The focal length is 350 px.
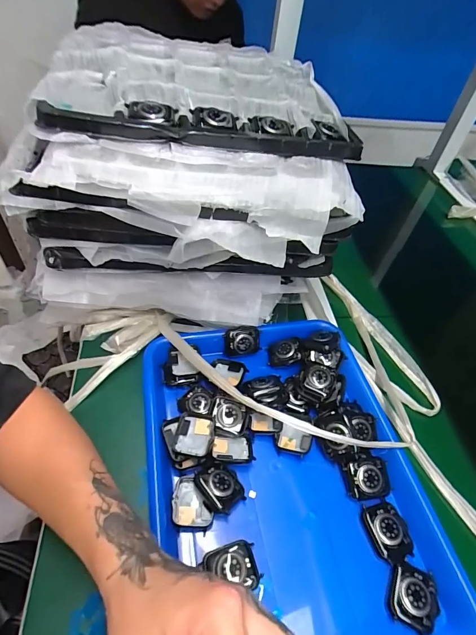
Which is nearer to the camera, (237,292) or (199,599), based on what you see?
(199,599)

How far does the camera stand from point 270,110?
370mm

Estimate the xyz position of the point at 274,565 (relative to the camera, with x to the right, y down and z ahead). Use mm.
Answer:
(33, 223, 316)

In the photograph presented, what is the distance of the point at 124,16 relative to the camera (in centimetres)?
51.0

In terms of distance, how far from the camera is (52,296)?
0.368 metres

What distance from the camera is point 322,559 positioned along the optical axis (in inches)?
12.60

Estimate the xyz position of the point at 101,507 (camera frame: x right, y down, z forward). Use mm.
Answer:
(-99, 138, 256)

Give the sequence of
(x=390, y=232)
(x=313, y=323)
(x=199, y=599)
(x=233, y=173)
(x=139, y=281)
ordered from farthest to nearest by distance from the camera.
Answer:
(x=390, y=232), (x=313, y=323), (x=139, y=281), (x=233, y=173), (x=199, y=599)

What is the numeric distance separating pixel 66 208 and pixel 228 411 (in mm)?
253

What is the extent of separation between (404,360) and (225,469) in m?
0.278

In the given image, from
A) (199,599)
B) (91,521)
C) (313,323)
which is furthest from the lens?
(313,323)

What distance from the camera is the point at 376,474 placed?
344 millimetres

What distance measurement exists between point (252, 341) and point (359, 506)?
0.675ft

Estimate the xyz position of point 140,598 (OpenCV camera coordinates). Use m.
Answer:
(-0.057, 0.163, 0.204)

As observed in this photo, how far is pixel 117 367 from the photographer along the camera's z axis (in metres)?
0.412

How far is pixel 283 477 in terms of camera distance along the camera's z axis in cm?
35.5

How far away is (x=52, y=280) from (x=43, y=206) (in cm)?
8.6

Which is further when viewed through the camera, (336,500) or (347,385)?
(347,385)

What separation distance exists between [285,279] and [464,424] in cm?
53.1

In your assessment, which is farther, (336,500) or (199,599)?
(336,500)

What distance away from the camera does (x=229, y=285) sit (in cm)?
39.7

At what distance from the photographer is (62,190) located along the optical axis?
12.30 inches
